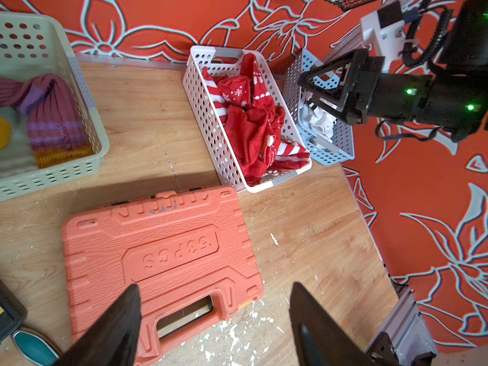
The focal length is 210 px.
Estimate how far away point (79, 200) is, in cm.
31.0
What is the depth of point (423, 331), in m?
0.604
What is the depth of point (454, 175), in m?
0.529
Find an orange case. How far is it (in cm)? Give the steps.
Position in the image: (170, 243)
Edges: (68, 299), (253, 254)
Size in the image = √((253 − 68)² + (299 − 254)²) = 190 px
Physical size ≈ 26.2 cm
Depth = focal length × physical size ÷ size in the image = 210 × 26.2 ÷ 190 = 29.0 cm
